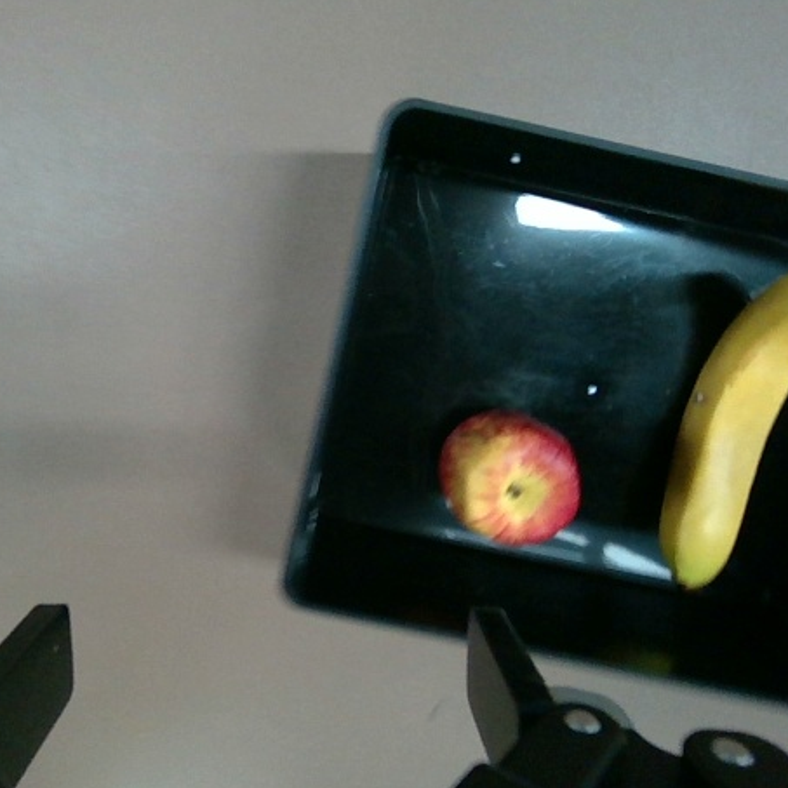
Measured side to side, is the apple seen at 508,472 larger than 13 centimeters? -> No
Depth estimate for the banana, please. Report lengths in centimeters. -> 35.4
depth from camera for the apple seen at 508,472
Report lengths in centimeters. -> 34.8
